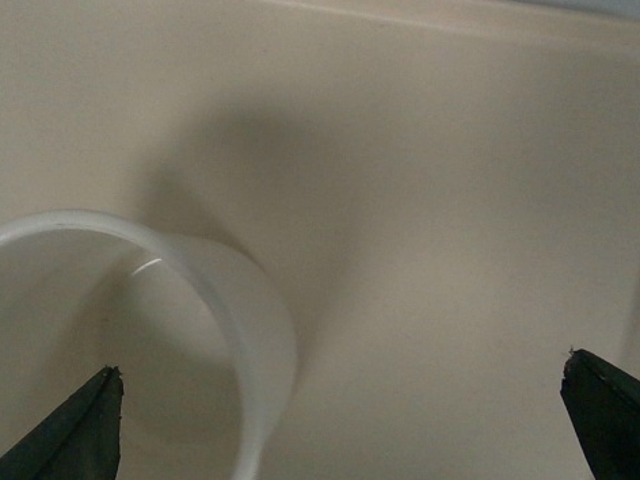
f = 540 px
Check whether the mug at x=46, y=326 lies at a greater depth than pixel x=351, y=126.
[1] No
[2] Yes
[1]
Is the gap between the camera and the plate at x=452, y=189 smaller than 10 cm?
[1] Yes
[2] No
[2]
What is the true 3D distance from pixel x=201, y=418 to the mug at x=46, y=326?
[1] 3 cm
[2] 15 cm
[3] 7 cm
[3]
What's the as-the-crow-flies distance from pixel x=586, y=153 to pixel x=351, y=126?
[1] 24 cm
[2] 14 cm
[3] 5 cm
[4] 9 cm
[4]
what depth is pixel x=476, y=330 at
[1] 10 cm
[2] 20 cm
[2]
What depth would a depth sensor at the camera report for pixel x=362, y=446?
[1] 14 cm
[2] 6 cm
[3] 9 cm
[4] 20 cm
[4]
